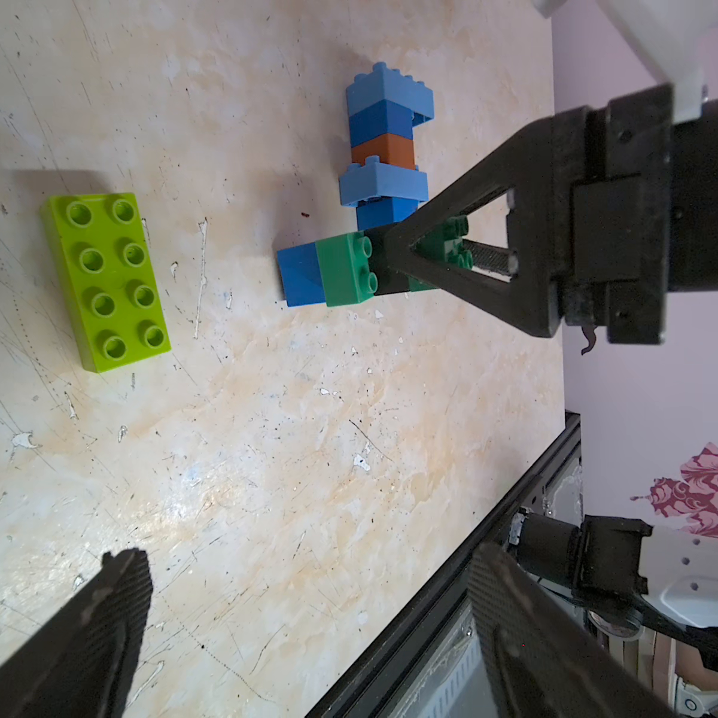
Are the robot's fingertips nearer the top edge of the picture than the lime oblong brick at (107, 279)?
No

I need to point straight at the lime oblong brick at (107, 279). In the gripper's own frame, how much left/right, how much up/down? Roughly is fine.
Left by 77 mm, up by 39 mm

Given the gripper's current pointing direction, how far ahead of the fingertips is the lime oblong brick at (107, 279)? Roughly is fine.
89 mm

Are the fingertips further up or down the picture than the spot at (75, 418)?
Down

